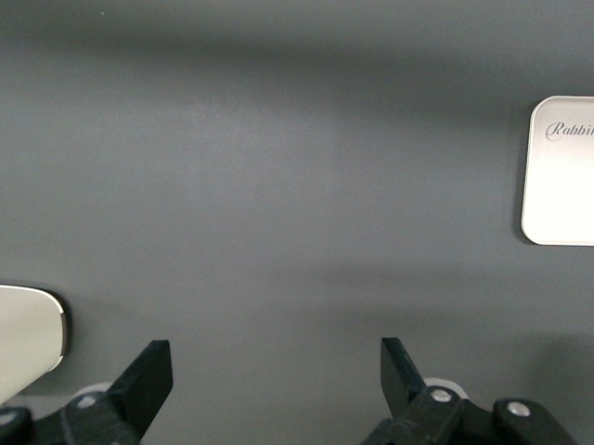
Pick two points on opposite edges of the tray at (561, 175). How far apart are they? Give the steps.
Physical size ≈ 22.6 cm
Edges: (557, 95), (557, 245)
Apparent size = 245 - 95 = 150 px
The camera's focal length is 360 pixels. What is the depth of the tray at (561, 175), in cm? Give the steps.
Depth = focal length × physical size / apparent size = 360 × 22.6 / 150 = 54.2 cm
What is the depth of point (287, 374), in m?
0.582
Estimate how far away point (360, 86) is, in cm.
53.3
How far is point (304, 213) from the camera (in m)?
0.554
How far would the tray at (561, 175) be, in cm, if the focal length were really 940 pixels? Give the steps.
Depth = focal length × physical size / apparent size = 940 × 22.6 / 150 = 141.6 cm
